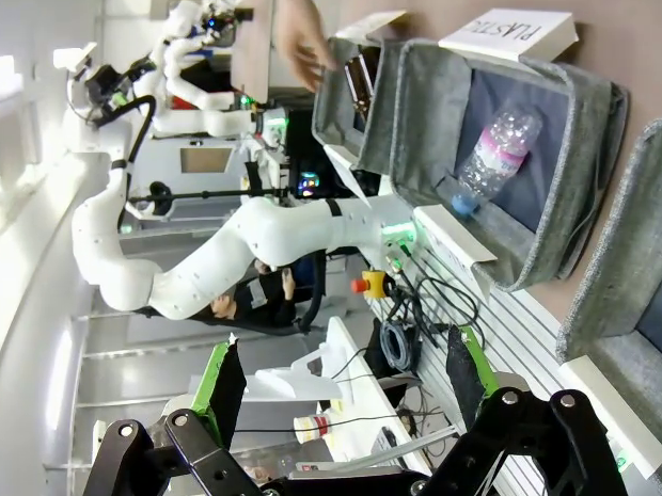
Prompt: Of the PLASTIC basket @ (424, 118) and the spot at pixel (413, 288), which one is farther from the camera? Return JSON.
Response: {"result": "spot at pixel (413, 288)"}

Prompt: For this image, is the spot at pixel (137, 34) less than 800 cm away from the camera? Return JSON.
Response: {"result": true}

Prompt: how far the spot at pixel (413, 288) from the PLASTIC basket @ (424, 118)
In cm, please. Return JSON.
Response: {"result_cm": 46.5}

